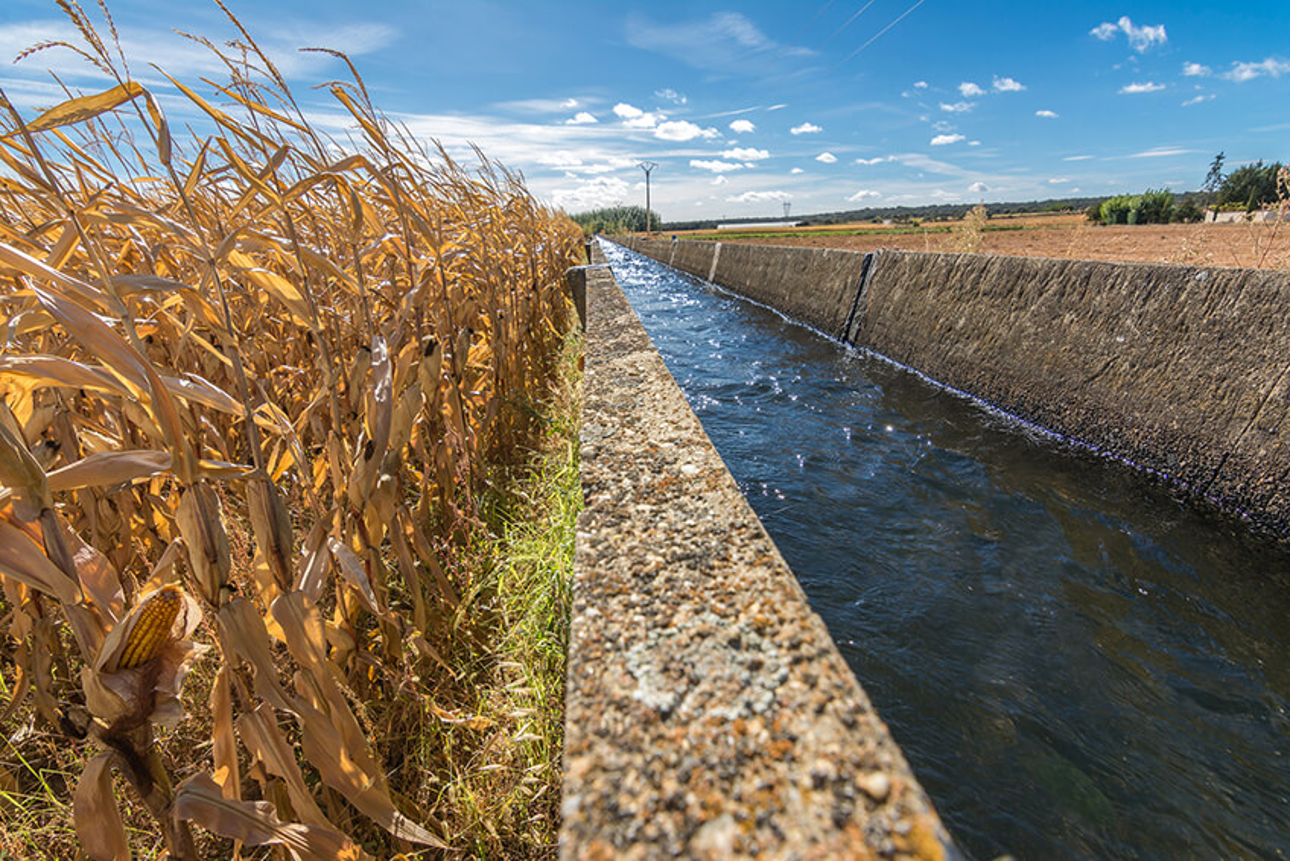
object width the corn cob at (151, 629) (m) = 0.051
depth reading for the corn cob at (151, 629) (m) = 0.929
